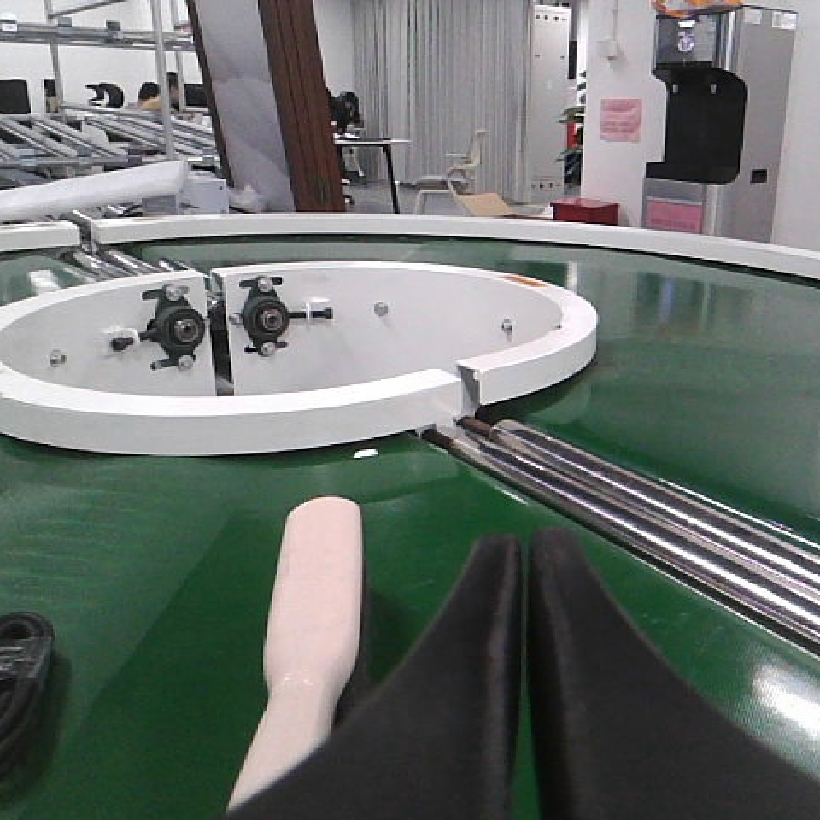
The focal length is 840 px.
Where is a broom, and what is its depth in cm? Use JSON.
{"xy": [311, 615], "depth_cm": 33.8}
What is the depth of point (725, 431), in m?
0.695
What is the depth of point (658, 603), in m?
0.453
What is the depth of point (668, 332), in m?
1.004
